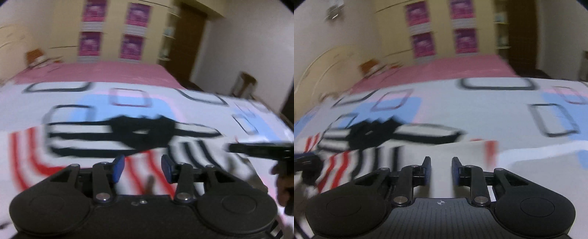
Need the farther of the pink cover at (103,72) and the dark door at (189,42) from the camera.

The dark door.

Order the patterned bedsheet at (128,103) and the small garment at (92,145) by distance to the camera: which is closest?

The small garment.

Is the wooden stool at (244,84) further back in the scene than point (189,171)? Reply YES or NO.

YES.

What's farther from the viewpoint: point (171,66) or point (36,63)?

Point (171,66).

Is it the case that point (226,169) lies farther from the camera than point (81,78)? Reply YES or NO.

NO.

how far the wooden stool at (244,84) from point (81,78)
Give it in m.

Approx. 2.45m.

